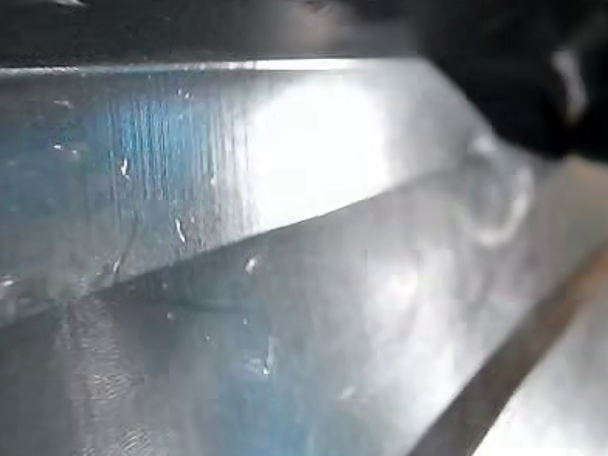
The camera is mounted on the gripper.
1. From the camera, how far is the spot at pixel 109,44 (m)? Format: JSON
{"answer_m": 0.079}
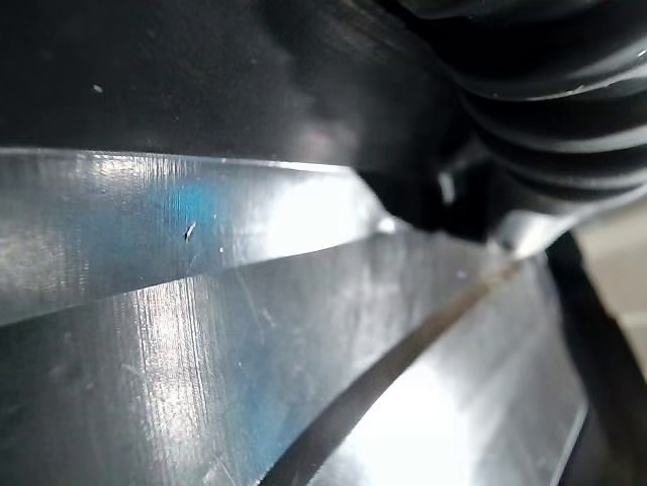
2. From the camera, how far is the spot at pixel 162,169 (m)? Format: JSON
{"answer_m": 0.132}
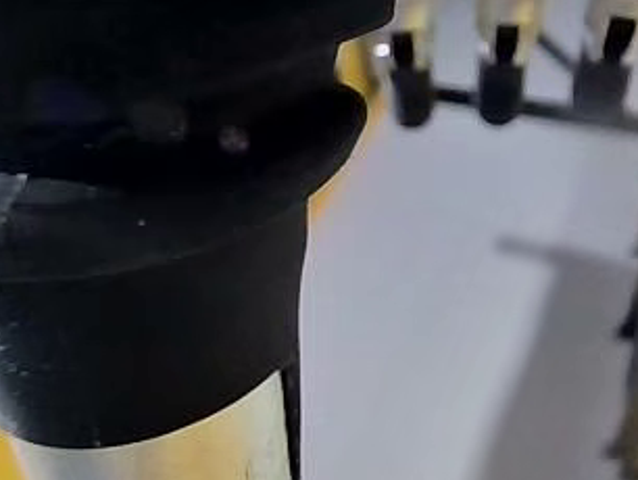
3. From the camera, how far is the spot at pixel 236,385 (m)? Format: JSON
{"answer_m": 0.080}
